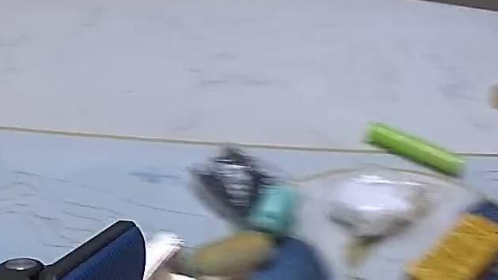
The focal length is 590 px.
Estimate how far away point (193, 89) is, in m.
0.51
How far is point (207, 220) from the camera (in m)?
0.38
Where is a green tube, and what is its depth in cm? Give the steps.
Location: (381, 134)
Endpoints: (366, 130), (462, 167)
Size in pixels = sqrt((462 - 366)^2 + (167 - 130)^2) = 103 px
Real size: about 8.3 cm
Depth = focal length * real size / size in pixels = 590 * 8.3 / 103 = 47.5 cm
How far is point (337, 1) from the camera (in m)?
0.70
